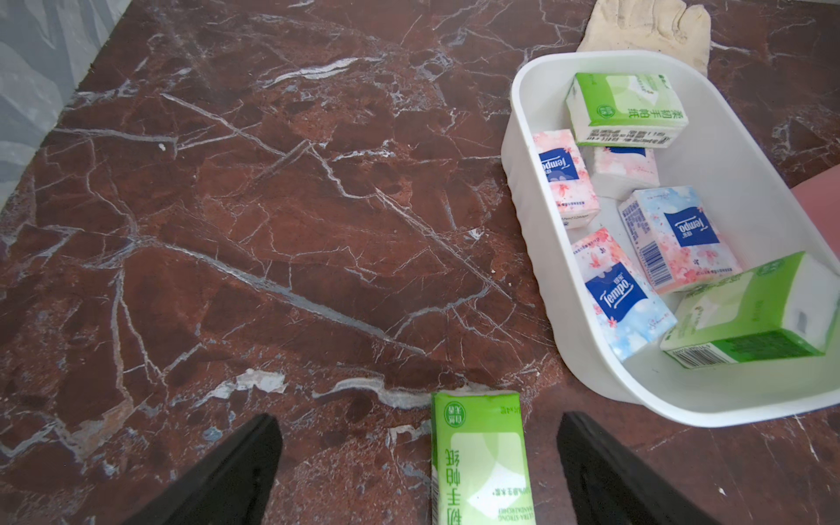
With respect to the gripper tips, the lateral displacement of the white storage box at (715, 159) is 22.7 cm right.
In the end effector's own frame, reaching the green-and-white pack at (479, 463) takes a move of 3.2 cm right, 7.2 cm down and 3.1 cm forward.
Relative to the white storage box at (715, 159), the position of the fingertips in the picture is lower.
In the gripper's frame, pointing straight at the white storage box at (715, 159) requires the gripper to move up.
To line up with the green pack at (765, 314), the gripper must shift right.
